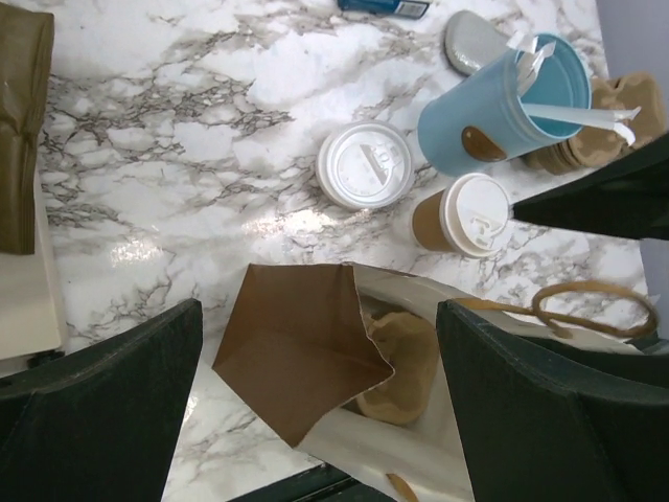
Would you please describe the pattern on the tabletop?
White marble with grey veins
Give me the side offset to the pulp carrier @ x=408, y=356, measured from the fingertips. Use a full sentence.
The off-center distance of the pulp carrier @ x=408, y=356 from the gripper centerline is 7.7 cm to the right.
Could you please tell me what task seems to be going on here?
Packing or unpacking a takeaway bag
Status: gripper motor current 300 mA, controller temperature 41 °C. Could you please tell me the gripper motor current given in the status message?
300 mA
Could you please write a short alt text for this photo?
A gripper holds a paper bag open over a table with takeaway coffee items and a blue container.
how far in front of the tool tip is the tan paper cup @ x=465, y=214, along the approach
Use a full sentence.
The gripper's remaining advance to be level with the tan paper cup @ x=465, y=214 is 21.3 cm.
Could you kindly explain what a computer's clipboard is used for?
It temporarily holds copied or cut data so that it can be pasted elsewhere.
